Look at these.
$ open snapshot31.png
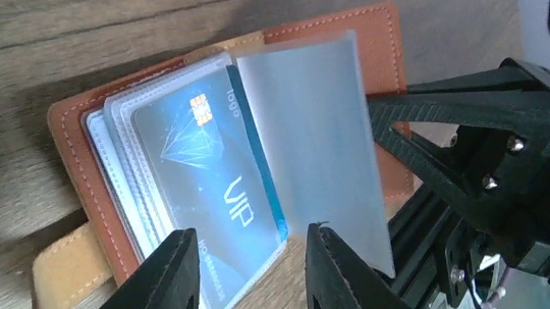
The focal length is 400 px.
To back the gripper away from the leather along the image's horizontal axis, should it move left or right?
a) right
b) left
b
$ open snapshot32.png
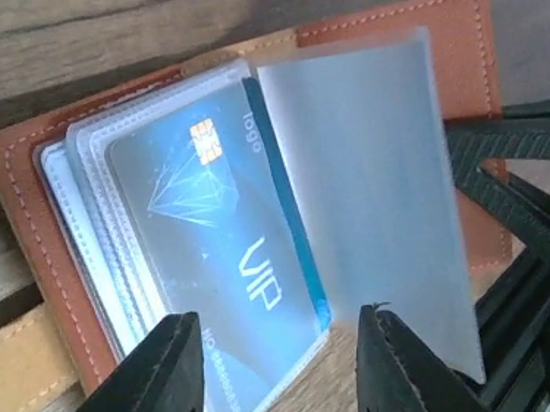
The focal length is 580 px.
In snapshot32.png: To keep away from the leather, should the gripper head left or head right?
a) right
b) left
b
